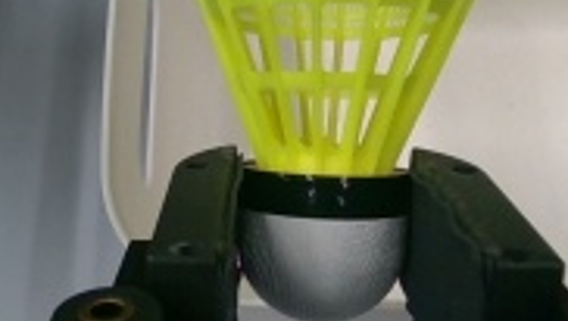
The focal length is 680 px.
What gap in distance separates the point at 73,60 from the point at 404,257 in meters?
0.291

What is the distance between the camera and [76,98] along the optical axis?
1.120 feet

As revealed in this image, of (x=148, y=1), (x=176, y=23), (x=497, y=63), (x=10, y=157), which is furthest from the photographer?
(x=497, y=63)

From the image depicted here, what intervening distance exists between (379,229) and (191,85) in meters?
0.205

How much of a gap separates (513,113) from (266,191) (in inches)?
11.08

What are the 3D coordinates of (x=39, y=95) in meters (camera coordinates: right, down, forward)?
(-0.126, -0.034, 0.341)

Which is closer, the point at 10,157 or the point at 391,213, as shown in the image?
the point at 391,213

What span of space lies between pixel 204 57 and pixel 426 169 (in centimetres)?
21.6

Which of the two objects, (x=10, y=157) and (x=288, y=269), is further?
(x=10, y=157)

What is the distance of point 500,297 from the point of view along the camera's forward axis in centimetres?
7.2

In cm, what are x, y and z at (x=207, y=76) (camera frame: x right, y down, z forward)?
(-3.5, -3.8, 30.8)

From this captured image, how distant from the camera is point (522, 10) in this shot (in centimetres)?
35.5

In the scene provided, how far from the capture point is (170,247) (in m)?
0.074

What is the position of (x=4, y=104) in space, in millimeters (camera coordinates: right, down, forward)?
(-143, -29, 339)

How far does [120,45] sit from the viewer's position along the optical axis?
191 mm

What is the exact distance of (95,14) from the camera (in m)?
0.360

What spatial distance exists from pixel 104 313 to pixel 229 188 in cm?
2.7

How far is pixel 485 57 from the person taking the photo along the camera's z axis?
0.356 m

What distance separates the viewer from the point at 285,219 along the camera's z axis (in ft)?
0.297

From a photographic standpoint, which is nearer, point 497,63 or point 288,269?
point 288,269

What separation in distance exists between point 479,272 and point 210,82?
0.817 feet

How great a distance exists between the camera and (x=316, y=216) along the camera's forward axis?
0.090 m

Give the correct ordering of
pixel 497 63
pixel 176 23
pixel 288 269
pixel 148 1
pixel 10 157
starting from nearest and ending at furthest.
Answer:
pixel 288 269
pixel 148 1
pixel 176 23
pixel 10 157
pixel 497 63
